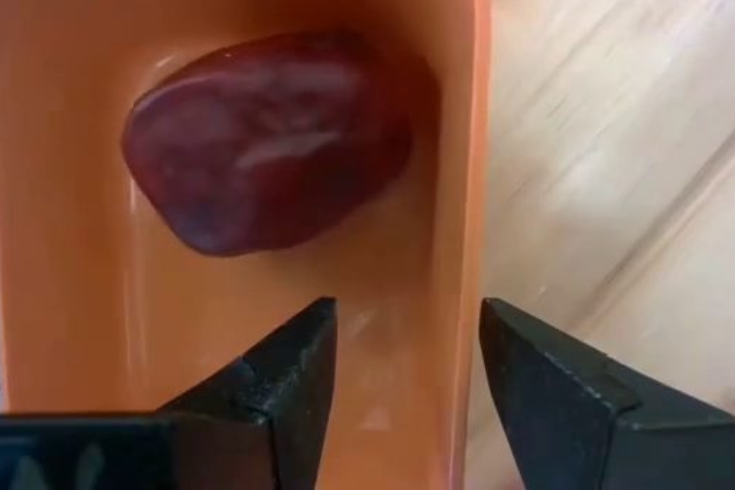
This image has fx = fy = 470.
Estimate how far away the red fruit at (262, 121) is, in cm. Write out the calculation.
Actual size ≈ 5.8 cm
Endpoints: (220, 50), (327, 229)
Size in the image = sqrt((327 - 220)^2 + (229 - 50)^2) = 209 px
Distance = focal length * actual size / size in the image = 470 * 5.8 / 209 = 13.0 cm
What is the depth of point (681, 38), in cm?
14.5
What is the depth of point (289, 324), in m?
0.089
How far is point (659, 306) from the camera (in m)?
0.156
